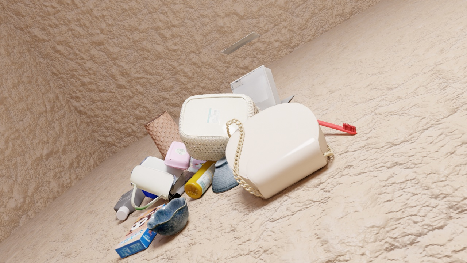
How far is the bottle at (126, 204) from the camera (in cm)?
117.9
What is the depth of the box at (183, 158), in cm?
109.5
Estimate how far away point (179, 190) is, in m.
1.019
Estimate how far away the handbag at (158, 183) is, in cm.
102.8
